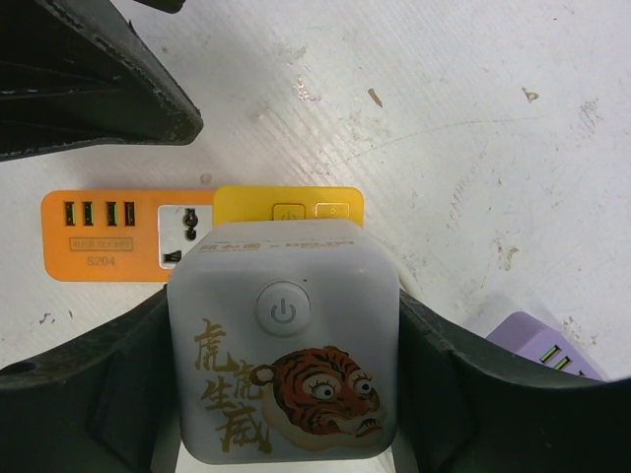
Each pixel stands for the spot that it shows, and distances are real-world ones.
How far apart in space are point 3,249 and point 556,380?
0.284 meters

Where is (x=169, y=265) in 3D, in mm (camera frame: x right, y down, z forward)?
(-77, 15, 222)

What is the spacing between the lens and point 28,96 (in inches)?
3.57

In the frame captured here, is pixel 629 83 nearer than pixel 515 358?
No

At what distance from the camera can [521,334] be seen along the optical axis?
253 mm

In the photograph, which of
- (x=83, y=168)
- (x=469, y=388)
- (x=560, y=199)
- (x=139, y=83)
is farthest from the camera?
(x=560, y=199)

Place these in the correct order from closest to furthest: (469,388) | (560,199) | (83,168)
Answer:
(469,388) < (83,168) < (560,199)

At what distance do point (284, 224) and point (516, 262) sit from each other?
0.189m

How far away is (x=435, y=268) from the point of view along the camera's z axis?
26.5cm

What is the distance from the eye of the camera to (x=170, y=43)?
0.238 meters

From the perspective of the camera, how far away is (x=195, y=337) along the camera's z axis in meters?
0.101

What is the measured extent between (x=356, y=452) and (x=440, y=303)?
17.3cm

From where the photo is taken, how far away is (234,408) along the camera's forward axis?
10.4 centimetres

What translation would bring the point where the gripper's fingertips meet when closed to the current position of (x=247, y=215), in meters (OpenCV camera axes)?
(-0.016, -0.026, 0.014)

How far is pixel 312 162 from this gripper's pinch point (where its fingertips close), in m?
0.120

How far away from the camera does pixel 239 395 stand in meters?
0.103

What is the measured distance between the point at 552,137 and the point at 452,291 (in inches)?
4.32

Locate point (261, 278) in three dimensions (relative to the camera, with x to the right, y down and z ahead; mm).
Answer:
(-13, 10, 99)

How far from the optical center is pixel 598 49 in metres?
0.257

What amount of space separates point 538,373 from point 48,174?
262 millimetres

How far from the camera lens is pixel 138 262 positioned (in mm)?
221

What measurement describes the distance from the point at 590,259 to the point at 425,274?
0.104m

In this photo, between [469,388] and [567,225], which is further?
[567,225]

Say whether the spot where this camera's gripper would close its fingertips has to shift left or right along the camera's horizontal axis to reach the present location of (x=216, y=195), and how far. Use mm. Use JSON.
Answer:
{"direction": "left", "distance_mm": 28}

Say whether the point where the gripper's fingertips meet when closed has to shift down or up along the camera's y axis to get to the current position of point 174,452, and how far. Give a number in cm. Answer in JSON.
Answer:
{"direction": "down", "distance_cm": 4.2}

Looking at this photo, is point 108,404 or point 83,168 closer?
point 108,404

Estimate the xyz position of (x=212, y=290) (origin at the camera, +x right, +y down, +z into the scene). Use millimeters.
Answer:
(-24, 13, 99)
